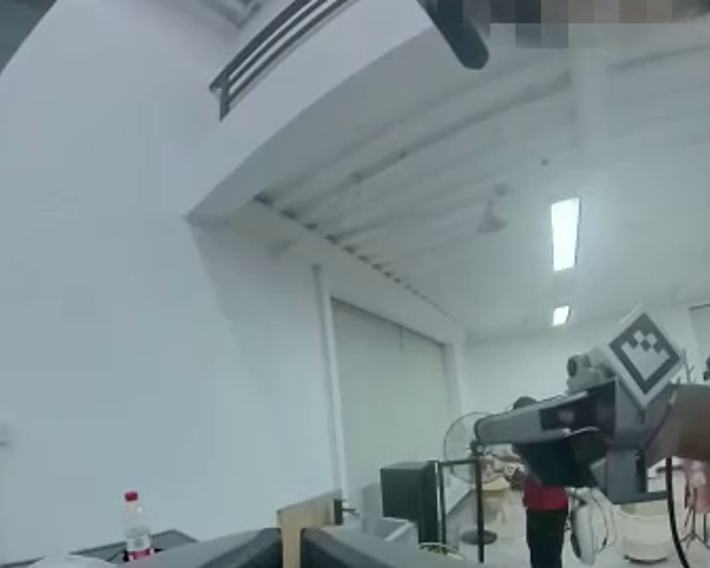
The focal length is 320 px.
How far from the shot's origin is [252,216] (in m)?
1.90

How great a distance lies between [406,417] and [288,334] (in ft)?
6.76

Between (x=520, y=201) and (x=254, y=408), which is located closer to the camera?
(x=254, y=408)

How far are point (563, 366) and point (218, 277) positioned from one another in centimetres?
488.5

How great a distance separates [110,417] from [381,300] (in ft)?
8.42

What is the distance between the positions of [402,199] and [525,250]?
1392 mm

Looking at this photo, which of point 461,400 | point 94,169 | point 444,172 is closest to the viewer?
point 94,169

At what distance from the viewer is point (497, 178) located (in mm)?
2046

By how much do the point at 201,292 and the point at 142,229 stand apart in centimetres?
42.3

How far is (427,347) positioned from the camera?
14.877ft

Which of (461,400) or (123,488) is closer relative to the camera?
(123,488)

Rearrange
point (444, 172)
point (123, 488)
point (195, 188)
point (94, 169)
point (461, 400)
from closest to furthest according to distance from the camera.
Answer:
point (123, 488) → point (94, 169) → point (195, 188) → point (444, 172) → point (461, 400)

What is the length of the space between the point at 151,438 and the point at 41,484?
47.1 cm

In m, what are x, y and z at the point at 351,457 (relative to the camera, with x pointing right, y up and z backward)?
(0.011, -1.359, -2.283)

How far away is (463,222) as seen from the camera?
2.49 meters

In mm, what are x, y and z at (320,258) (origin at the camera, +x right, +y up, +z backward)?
(-261, 197, -2480)

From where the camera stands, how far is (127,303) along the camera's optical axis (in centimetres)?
115.3

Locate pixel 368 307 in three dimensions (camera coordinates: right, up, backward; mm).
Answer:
(136, -222, -3154)

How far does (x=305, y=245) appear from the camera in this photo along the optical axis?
2349 millimetres

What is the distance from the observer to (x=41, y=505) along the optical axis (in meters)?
0.57

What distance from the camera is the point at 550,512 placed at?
1633mm

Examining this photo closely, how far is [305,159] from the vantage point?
4.829 feet

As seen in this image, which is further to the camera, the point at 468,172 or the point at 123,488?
the point at 468,172
